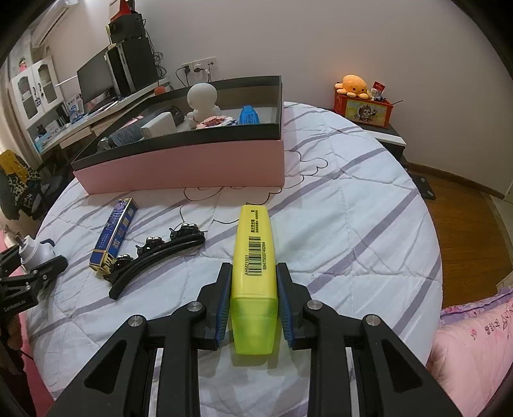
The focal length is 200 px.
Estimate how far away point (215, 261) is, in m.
0.13
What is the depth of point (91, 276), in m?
0.13
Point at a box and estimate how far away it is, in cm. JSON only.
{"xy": [105, 251], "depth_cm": 13.5}
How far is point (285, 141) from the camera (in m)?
0.22
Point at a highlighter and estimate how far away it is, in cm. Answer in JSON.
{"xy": [253, 302], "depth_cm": 9.1}
